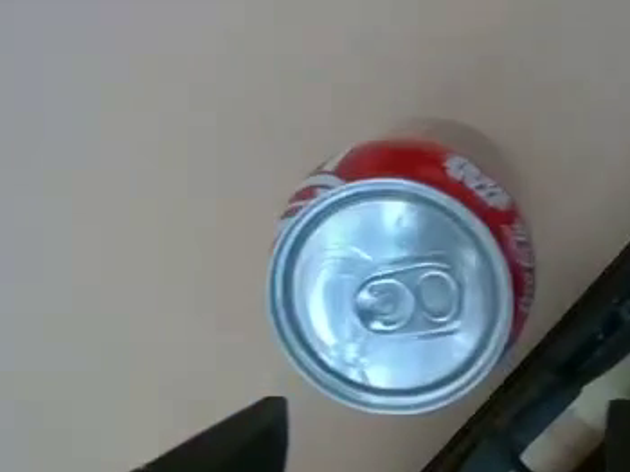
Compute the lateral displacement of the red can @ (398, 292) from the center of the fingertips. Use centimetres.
left: 1.1 cm
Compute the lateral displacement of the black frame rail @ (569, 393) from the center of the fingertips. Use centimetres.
right: 5.3 cm
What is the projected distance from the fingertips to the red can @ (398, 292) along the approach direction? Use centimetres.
2.9 cm
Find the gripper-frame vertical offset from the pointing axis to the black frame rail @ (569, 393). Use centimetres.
down: 4.6 cm
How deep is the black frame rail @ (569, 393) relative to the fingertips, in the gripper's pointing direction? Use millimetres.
99 mm
